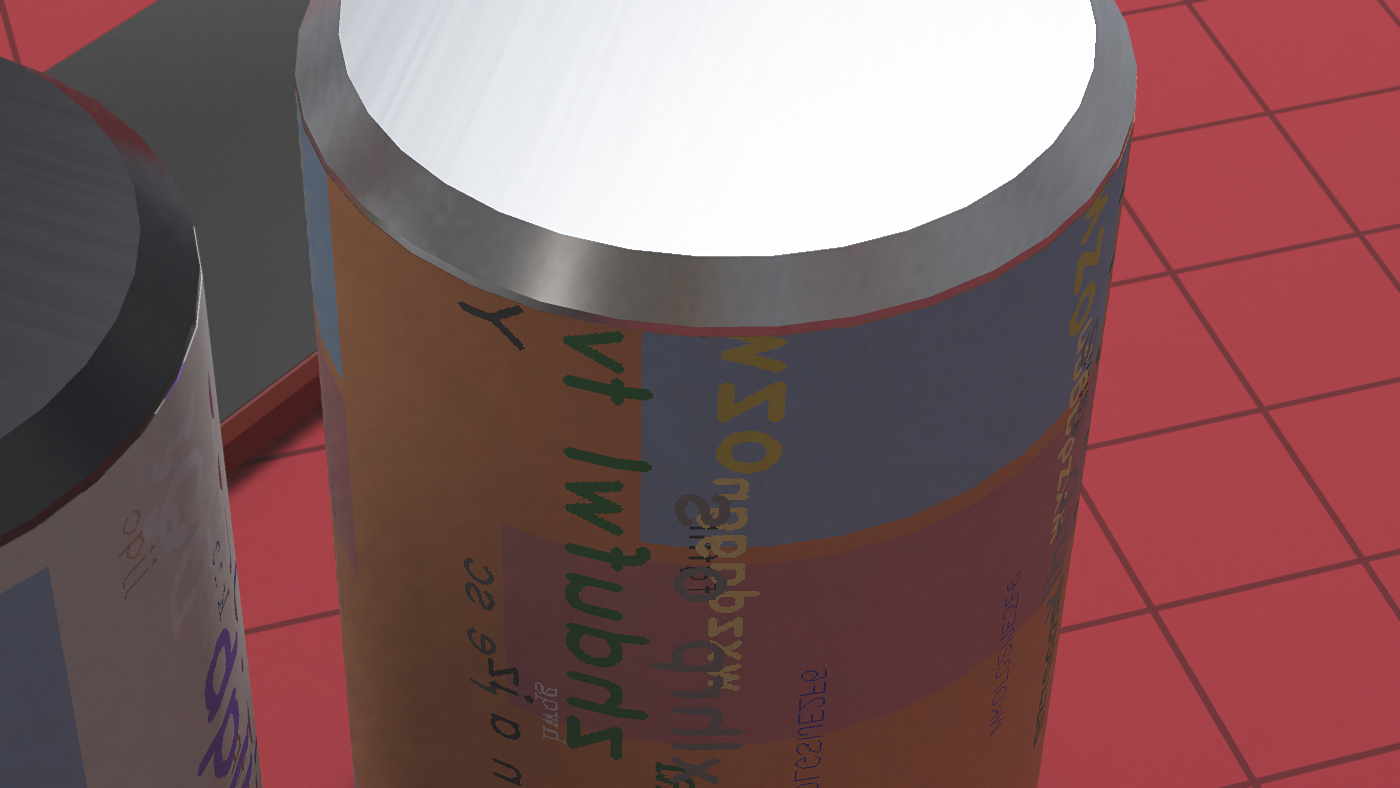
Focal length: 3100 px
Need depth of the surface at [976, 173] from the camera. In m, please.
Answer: 0.255
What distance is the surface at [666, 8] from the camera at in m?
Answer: 0.271
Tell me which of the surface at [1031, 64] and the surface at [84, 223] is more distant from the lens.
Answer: surface at [1031, 64]
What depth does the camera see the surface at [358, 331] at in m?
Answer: 0.269
